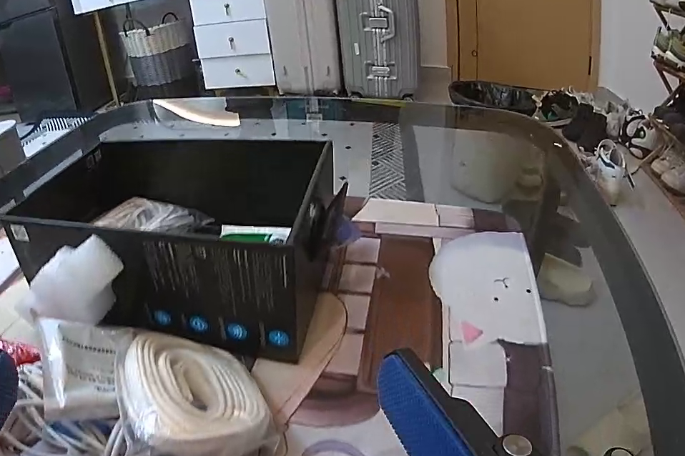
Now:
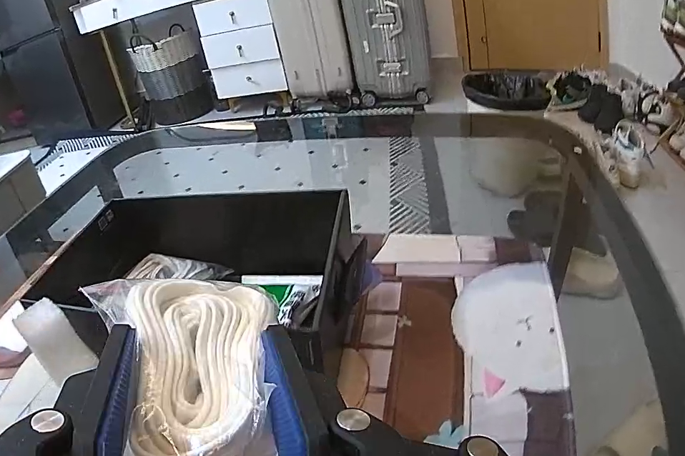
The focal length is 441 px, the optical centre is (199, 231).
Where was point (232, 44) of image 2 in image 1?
[223, 36]
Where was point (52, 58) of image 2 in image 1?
[44, 36]
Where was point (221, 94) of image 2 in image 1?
[208, 85]
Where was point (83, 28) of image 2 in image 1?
[78, 8]
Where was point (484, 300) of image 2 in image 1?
[462, 259]
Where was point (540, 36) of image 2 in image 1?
[531, 54]
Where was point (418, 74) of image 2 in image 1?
[406, 80]
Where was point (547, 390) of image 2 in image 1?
[525, 342]
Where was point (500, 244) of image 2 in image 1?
[478, 215]
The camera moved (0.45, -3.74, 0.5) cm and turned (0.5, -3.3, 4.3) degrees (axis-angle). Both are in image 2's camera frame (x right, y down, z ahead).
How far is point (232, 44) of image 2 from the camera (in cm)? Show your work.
In image 1: (223, 36)
Lens distortion: too large to triangulate
Depth by eye ≈ 185.8 cm
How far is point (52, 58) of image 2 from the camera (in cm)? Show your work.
In image 1: (44, 36)
Lens distortion: too large to triangulate
Depth by eye ≈ 218.1 cm
